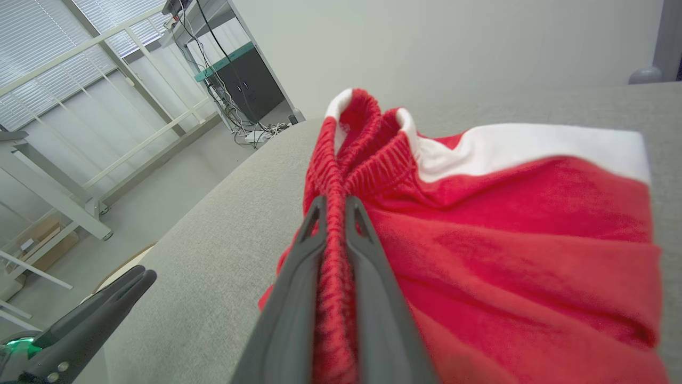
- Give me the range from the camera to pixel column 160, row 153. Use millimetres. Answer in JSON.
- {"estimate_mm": 2111}
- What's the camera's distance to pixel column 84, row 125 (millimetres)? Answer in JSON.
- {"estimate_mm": 1861}
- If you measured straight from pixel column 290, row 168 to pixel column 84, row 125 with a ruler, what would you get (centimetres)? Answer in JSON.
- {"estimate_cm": 236.8}
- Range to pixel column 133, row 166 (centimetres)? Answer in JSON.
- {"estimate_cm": 211.5}
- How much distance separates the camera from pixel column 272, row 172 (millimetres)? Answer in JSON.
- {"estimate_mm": 398}
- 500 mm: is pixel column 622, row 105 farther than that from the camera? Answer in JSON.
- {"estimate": false}
